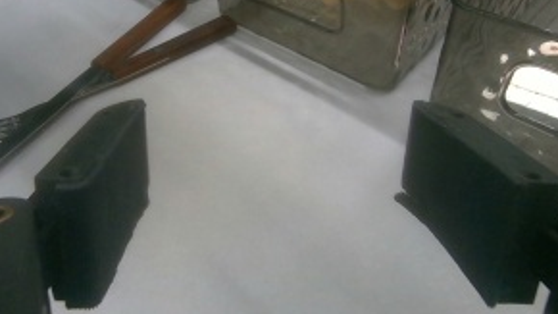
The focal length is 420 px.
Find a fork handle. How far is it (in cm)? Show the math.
Pixel: (216, 27)
Edge pixels: (114, 76), (233, 21)
Apparent size = sqrt((233 - 114)**2 + (76 - 21)**2) = 131 px
Real size ~ 9.6 cm
Depth = focal length * real size / apparent size = 420 * 9.6 / 131 = 30.8 cm
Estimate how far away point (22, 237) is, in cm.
6.1
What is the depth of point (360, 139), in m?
0.233
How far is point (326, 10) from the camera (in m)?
0.251
